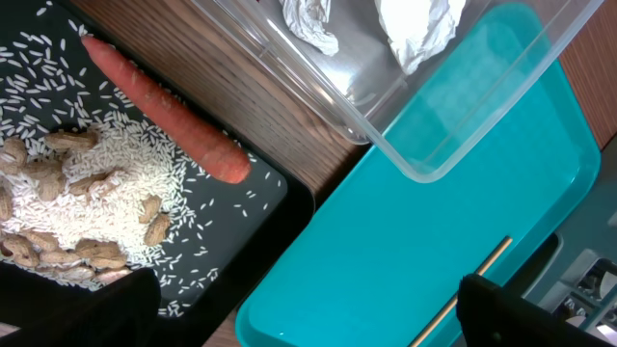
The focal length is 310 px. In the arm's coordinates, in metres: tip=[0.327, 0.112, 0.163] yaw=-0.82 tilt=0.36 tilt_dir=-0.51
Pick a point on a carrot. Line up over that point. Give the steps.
Carrot: pixel (200, 139)
Spot straight below the gripper: (240, 156)
Error right in the picture ≈ -0.025 m
Error up in the picture ≈ 0.014 m
Picture right, in the arm's axes = (cos(yaw), sin(yaw)) = (cos(-0.82), sin(-0.82)) = (0.682, -0.731)
Picture up, in the arm's axes = (-sin(yaw), cos(yaw)) = (0.731, 0.682)
Move = error right · picture right + error up · picture up = -0.025 · (0.682, -0.731) + 0.014 · (0.731, 0.682) = (-0.007, 0.028) m
Target = tip + move = (0.327, 0.112) + (-0.007, 0.028) = (0.320, 0.140) m
Distance to move = √((-0.007)² + 0.028²) = 0.029 m
Lined up before moving (within 0.02 m)? 0.029 ≥ 0.02, so no
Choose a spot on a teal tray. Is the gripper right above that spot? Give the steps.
Teal tray: pixel (357, 287)
Spot straight below the gripper: (240, 156)
Error right in the picture ≈ 0.119 m
Error up in the picture ≈ -0.167 m
Picture right, in the arm's axes = (cos(yaw), sin(yaw)) = (cos(-0.82), sin(-0.82)) = (0.682, -0.731)
Picture up, in the arm's axes = (-sin(yaw), cos(yaw)) = (0.731, 0.682)
Move = error right · picture right + error up · picture up = 0.119 · (0.682, -0.731) + (-0.167) · (0.731, 0.682) = (-0.041, -0.201) m
Target = tip + move = (0.327, 0.112) + (-0.041, -0.201) = (0.286, -0.089) m
Distance to move = √((-0.041)² + (-0.201)²) = 0.205 m
Lined up (within 0.02 m)? 0.205 ≥ 0.02, so no
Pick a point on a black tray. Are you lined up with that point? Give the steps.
Black tray: pixel (33, 297)
Spot straight below the gripper: (240, 156)
Error right in the picture ≈ -0.152 m
Error up in the picture ≈ -0.099 m
Picture right, in the arm's axes = (cos(yaw), sin(yaw)) = (cos(-0.82), sin(-0.82)) = (0.682, -0.731)
Picture up, in the arm's axes = (-sin(yaw), cos(yaw)) = (0.731, 0.682)
Move = error right · picture right + error up · picture up = -0.152 · (0.682, -0.731) + (-0.099) · (0.731, 0.682) = (-0.176, 0.044) m
Target = tip + move = (0.327, 0.112) + (-0.176, 0.044) = (0.151, 0.156) m
Distance to move = √((-0.176)² + 0.044²) = 0.181 m
Lined up (within 0.02 m)? 0.181 ≥ 0.02, so no
